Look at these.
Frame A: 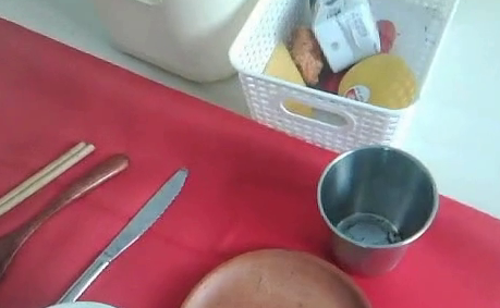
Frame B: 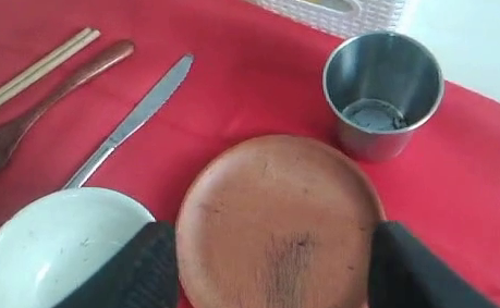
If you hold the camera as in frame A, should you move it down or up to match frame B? down
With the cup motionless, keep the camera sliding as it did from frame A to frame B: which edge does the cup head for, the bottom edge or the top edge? the top edge
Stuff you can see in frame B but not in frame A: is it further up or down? down
